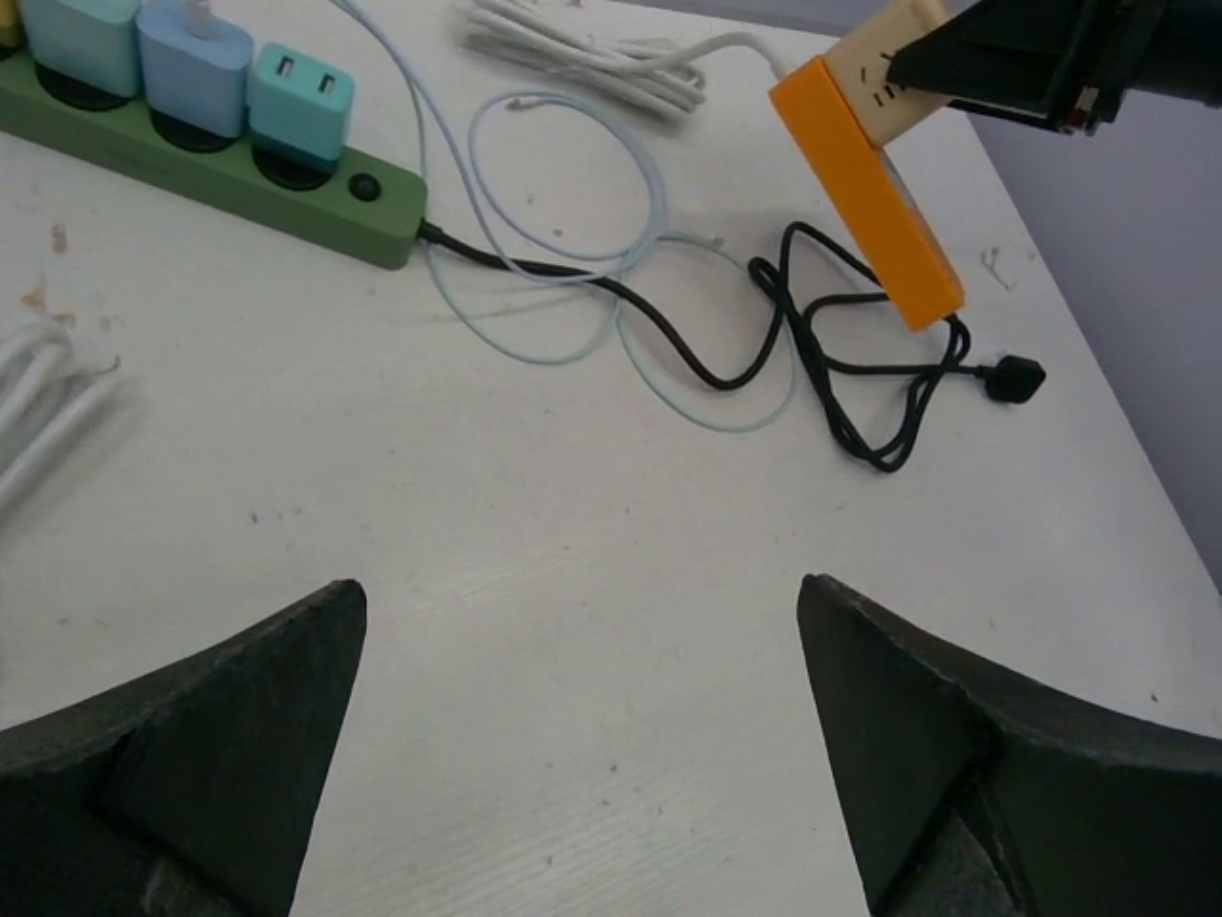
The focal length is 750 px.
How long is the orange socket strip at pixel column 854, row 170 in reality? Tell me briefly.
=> Looks like 15.1 cm.
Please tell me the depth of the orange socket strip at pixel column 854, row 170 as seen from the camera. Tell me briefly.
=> It's 38.5 cm away.
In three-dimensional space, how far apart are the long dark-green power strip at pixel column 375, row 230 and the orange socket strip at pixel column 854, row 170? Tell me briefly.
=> About 24.8 cm apart.
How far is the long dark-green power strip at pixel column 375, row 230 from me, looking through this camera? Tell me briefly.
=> The depth is 37.5 cm.
